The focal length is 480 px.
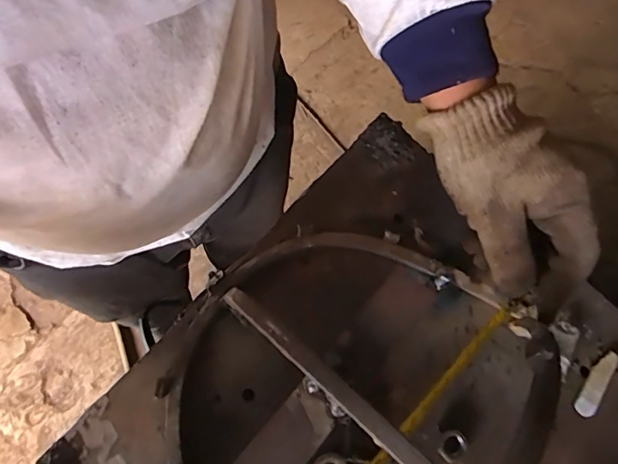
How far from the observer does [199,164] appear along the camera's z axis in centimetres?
29.5

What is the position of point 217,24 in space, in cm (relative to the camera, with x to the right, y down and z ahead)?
(-5.0, -11.3, 25.2)

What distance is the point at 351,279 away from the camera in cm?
36.5

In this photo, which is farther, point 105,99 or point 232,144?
point 232,144

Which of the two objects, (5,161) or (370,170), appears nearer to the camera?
(5,161)

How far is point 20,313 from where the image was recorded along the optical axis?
1170mm

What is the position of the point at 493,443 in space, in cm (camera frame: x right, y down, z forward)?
(12.0, 13.7, 31.9)

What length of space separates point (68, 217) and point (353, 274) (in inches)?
7.79

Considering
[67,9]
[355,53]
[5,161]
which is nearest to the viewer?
[67,9]

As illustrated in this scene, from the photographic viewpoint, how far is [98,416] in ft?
1.066

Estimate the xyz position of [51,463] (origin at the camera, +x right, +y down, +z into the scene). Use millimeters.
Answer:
(-160, 143, 312)

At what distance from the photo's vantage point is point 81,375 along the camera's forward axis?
111.8 centimetres

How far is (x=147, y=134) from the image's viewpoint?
0.831 feet

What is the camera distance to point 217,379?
0.333m

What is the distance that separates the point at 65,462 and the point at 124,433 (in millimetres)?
37

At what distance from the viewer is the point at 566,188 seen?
27.6 centimetres

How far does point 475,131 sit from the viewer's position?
0.282m

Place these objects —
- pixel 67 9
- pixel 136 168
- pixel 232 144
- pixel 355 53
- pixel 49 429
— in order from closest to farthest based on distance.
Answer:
pixel 67 9
pixel 136 168
pixel 232 144
pixel 49 429
pixel 355 53

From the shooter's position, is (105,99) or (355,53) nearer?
(105,99)

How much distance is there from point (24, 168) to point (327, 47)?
4.144 ft

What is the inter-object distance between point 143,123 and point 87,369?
103.5 centimetres

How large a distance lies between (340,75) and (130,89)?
3.835 feet

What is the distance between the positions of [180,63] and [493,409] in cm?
29.3
